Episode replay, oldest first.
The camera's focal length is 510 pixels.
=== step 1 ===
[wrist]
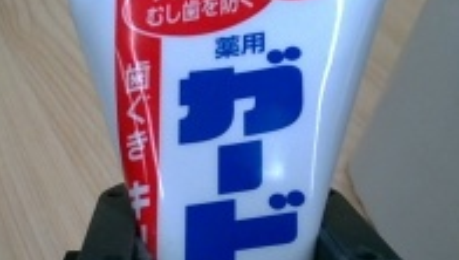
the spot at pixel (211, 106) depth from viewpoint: 7.8 cm
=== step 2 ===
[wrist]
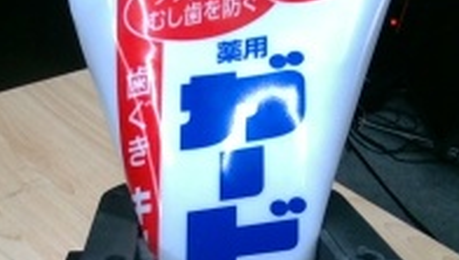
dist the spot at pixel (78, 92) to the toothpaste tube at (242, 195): 47.4 cm
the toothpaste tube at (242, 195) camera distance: 8.0 cm
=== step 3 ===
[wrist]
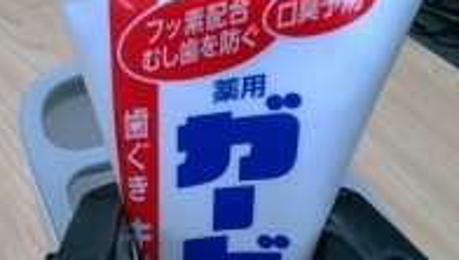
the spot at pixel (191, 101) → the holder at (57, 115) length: 8.3 cm
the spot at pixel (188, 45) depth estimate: 6.4 cm
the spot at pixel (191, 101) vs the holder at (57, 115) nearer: the spot at pixel (191, 101)
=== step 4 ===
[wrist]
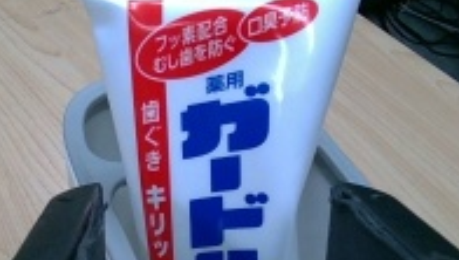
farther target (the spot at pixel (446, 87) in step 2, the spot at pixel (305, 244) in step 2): the spot at pixel (446, 87) in step 2
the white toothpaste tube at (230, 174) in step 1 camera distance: 7.9 cm
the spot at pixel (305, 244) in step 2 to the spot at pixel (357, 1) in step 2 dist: 3.8 cm
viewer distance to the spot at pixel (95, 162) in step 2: 42.5 cm
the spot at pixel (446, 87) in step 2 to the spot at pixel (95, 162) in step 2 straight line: 171.7 cm
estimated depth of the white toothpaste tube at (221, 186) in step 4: 9.3 cm
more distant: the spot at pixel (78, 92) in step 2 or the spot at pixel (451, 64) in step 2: the spot at pixel (451, 64) in step 2
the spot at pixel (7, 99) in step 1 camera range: 24.0 cm
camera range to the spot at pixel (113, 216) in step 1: 8.5 cm
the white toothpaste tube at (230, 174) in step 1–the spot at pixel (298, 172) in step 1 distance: 1.1 cm
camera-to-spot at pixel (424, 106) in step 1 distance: 17.3 cm
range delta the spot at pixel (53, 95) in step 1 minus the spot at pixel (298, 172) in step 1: 16.5 cm
